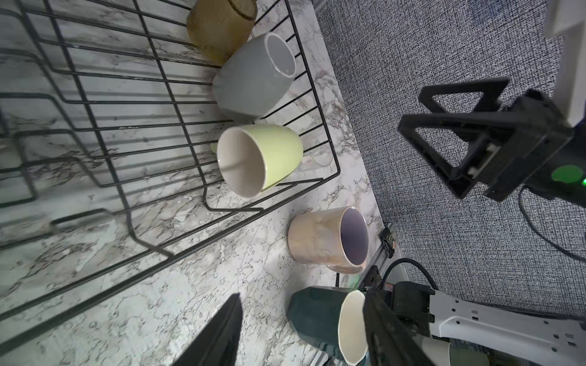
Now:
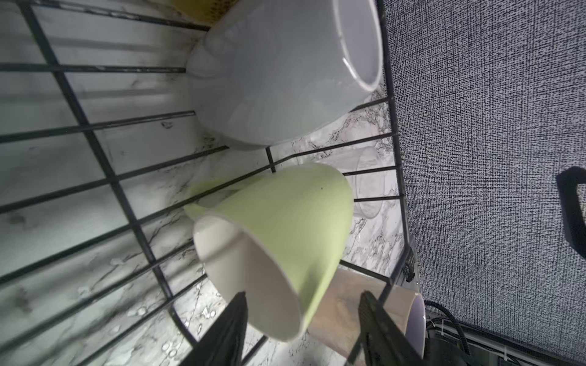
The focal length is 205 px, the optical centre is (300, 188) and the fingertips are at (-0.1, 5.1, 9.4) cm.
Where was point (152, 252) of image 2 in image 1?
[197, 159]
